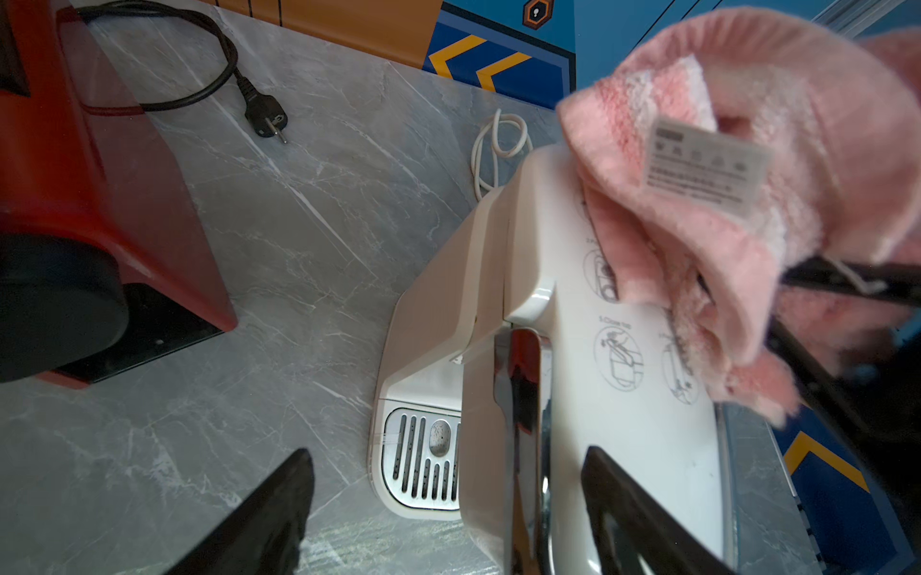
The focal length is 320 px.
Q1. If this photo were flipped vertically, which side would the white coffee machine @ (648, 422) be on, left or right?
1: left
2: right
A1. 2

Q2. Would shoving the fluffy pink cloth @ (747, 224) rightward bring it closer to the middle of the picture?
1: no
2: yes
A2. 1

